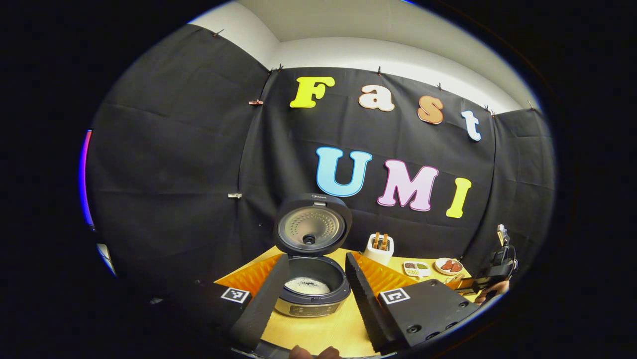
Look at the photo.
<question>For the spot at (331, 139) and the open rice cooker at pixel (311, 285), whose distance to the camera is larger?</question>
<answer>spot at (331, 139)</answer>
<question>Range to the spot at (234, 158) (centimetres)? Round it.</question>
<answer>94</answer>
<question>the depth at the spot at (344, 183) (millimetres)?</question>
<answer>945</answer>
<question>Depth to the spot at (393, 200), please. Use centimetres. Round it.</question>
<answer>87</answer>
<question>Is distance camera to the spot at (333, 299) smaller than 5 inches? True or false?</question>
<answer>False.</answer>
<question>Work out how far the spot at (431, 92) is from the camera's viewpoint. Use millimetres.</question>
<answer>741</answer>
